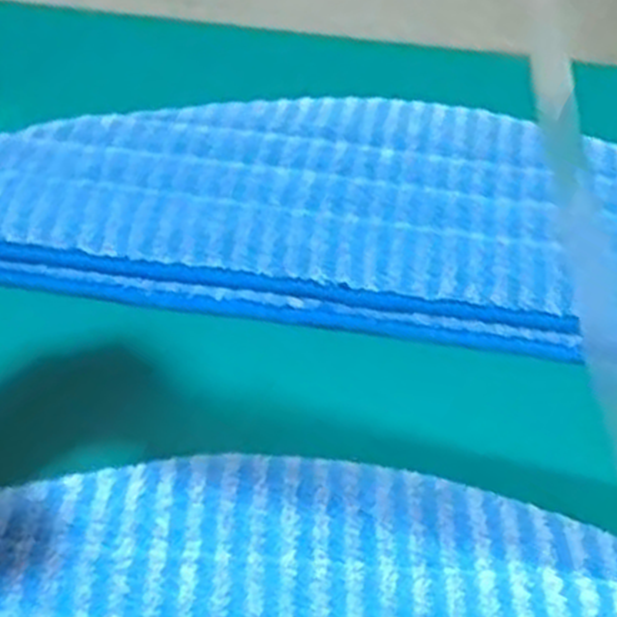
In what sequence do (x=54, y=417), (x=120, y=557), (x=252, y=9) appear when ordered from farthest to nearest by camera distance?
(x=252, y=9) → (x=54, y=417) → (x=120, y=557)

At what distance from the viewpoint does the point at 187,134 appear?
1.930 feet

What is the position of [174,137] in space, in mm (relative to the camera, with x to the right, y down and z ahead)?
(-73, -93, 589)

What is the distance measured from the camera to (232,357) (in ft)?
1.69

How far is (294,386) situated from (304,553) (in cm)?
11.7

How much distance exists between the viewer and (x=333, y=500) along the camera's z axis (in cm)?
43.2

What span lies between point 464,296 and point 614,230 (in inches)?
3.74

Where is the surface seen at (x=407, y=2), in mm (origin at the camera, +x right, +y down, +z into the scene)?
(66, -202, 706)

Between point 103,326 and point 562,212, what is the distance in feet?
0.80

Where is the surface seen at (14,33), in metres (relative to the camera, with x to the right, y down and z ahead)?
(-0.200, -0.187, 0.748)

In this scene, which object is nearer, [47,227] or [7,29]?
[47,227]

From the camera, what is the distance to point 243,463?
17.61 inches

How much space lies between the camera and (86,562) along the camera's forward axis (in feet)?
1.35

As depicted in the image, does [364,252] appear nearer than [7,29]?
Yes

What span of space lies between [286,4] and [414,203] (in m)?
0.24

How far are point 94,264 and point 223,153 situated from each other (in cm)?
9.9

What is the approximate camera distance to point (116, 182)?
22.02 inches

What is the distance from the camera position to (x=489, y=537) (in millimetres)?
420

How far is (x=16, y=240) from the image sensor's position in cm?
53.8

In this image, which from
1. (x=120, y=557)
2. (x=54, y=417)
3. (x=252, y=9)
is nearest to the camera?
(x=120, y=557)

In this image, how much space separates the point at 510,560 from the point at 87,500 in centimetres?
17.5

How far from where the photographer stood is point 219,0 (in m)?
0.73

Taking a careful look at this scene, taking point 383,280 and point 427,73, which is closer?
point 383,280
